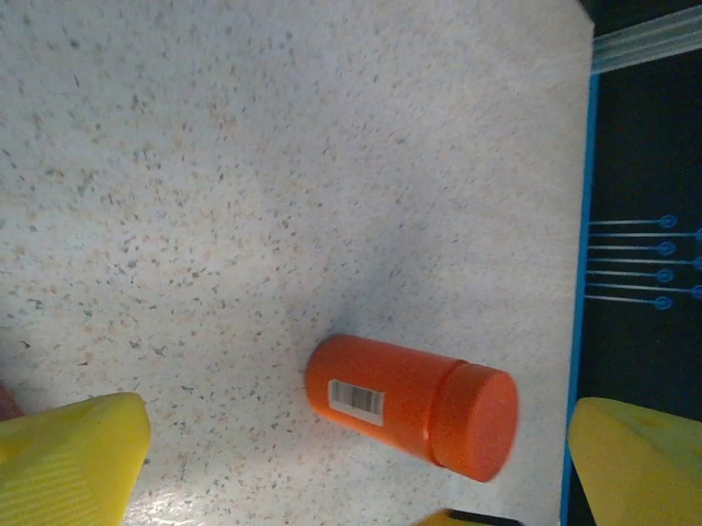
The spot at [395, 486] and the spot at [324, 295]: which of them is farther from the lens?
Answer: spot at [395, 486]
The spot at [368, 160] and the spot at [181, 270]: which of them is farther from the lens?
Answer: spot at [368, 160]
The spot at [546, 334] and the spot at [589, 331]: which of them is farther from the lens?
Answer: spot at [589, 331]
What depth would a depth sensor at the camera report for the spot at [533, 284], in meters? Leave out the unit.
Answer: 0.482
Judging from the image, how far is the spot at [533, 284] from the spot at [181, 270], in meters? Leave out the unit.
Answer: 0.402
